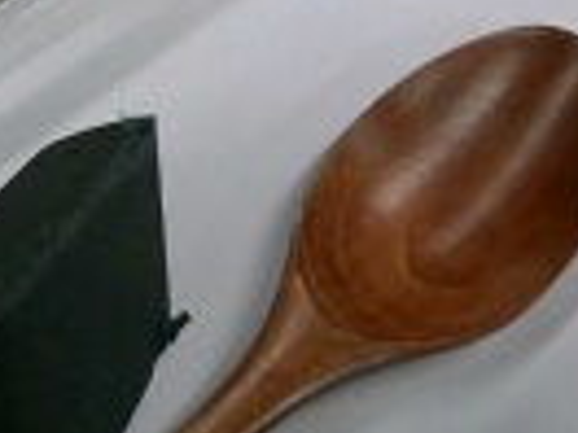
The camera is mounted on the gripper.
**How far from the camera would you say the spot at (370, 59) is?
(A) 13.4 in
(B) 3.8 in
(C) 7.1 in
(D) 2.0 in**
C

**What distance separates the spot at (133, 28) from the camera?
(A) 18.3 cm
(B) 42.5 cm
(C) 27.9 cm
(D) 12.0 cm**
A

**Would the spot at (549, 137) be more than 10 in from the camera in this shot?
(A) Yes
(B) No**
B

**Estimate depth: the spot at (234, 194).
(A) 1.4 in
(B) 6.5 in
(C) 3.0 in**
B

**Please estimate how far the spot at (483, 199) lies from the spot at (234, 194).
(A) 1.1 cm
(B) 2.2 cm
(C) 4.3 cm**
C

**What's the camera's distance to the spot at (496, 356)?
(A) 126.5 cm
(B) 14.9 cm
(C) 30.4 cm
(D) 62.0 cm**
B

